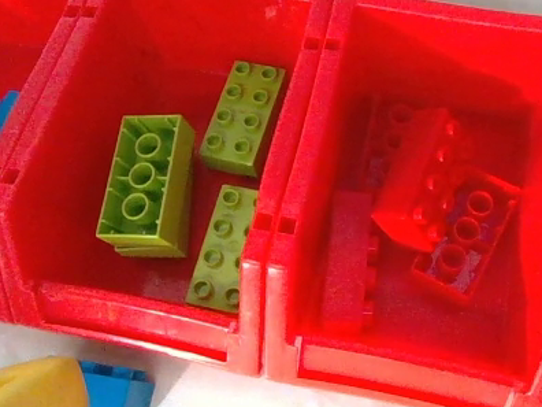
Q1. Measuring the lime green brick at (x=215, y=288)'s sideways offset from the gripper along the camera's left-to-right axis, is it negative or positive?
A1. negative

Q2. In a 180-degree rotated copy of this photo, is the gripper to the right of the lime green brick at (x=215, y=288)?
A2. no

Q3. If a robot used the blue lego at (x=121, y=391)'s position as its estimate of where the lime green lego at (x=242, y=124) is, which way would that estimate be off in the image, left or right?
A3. left

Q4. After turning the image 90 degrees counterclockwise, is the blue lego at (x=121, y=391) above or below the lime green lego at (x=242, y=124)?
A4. below

